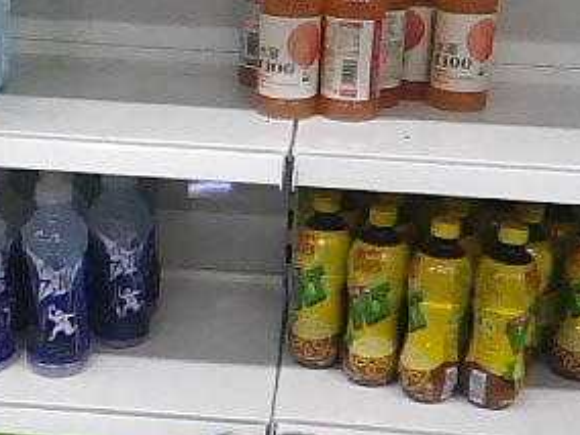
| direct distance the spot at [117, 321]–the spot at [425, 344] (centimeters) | 36.1 |
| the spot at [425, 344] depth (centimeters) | 107.9 |
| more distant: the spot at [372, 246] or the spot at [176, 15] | spot at [176, 15] |
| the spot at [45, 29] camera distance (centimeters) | 126.5 |
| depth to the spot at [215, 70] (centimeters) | 122.7 |
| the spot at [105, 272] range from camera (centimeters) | 115.1 |
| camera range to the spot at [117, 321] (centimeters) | 117.5 |
